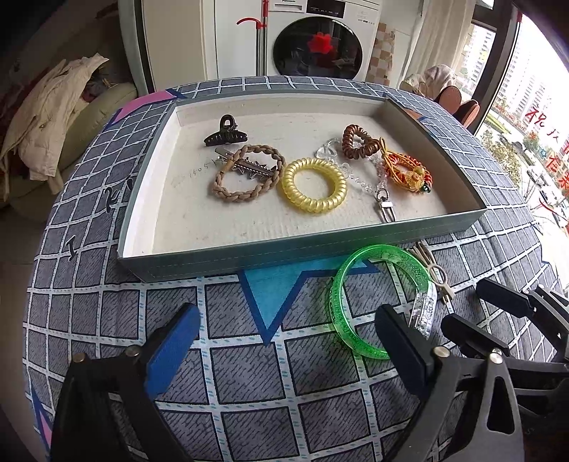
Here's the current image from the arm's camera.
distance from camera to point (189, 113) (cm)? approximately 21 cm
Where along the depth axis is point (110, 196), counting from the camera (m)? approximately 0.17 m
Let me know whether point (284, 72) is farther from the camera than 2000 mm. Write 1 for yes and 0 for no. 0
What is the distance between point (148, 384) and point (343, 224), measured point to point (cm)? approximately 15 cm
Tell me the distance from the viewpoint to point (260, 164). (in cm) approximately 19 cm
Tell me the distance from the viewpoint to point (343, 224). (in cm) approximately 16 cm
